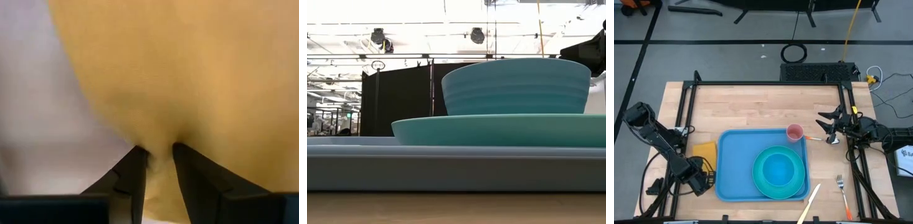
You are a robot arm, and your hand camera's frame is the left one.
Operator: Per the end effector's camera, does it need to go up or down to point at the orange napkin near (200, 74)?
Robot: Up.
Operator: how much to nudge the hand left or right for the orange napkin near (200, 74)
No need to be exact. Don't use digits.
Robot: Nineteen millimetres to the right.
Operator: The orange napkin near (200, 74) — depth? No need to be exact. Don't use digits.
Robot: Ninety-five millimetres.
